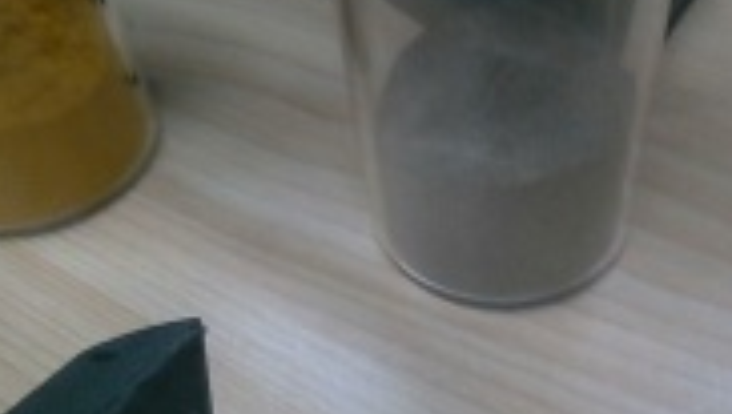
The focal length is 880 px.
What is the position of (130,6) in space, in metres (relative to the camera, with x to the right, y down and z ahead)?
(-0.074, -0.064, 0.306)

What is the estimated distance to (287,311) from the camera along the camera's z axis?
21.3cm

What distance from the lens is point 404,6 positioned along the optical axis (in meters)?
0.161

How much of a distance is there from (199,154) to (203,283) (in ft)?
0.152

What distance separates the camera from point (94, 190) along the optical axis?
242mm

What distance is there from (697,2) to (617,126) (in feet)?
0.398

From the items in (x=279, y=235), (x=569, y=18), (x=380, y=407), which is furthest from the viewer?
(x=279, y=235)

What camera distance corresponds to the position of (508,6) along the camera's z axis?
153mm

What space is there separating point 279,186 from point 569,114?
0.096m

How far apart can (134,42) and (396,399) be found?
157 mm

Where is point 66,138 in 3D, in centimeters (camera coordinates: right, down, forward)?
(-7.2, -1.6, 23.1)

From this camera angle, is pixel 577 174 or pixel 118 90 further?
pixel 118 90

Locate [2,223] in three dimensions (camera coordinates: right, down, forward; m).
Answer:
(-0.090, 0.005, 0.239)

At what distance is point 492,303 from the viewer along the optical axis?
0.663 feet

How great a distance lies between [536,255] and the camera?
191 millimetres

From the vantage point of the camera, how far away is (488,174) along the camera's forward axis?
178 millimetres

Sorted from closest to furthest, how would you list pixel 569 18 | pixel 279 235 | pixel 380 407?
pixel 569 18
pixel 380 407
pixel 279 235

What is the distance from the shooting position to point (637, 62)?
0.171m

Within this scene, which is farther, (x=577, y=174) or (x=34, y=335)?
(x=34, y=335)

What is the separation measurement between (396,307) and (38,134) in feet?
0.312

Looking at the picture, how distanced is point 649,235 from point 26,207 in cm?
15.7

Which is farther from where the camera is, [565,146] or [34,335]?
[34,335]

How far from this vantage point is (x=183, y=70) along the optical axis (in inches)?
11.05
